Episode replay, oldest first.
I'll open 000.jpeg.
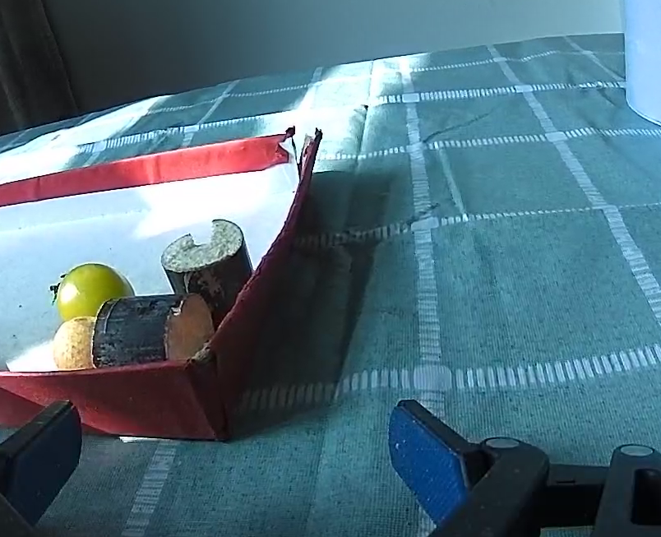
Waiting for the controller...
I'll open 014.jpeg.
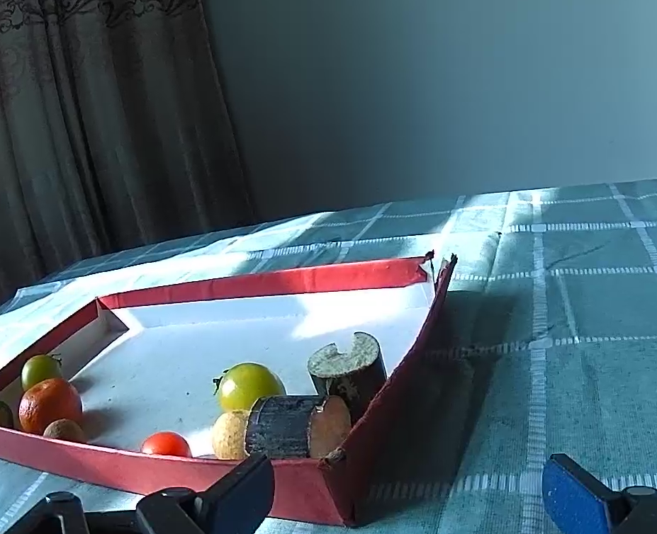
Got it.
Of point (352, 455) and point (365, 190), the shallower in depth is point (352, 455).
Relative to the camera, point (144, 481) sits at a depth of 22.1 centimetres.
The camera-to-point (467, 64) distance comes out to 104.3 centimetres.
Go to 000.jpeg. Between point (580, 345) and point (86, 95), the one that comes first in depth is point (580, 345).
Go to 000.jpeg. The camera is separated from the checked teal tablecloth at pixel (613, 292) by 22.5 centimetres.
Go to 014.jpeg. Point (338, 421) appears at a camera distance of 21.7 centimetres.
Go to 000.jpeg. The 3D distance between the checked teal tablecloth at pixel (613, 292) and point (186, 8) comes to 114.5 centimetres.
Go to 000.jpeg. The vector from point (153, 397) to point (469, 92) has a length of 37.0 centimetres.
